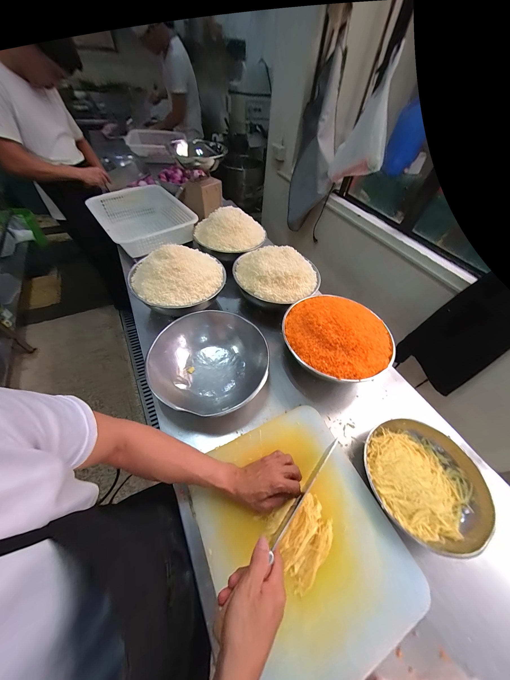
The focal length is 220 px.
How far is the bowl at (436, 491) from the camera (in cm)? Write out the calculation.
Opposite edges: (371, 430), (487, 545)
Real span ≈ 37.2 cm
Span in the image = √((487 − 371)² + (545 − 430)²) = 163 px
Distance = focal length × real span / span in the image = 220 × 37.2 / 163 = 50.2 cm
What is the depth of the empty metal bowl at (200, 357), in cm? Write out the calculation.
Opposite edges: (145, 363), (269, 363)
Real span ≈ 35.1 cm
Span in the image = 269 − 145 = 124 px
Distance = focal length × real span / span in the image = 220 × 35.1 / 124 = 62.3 cm
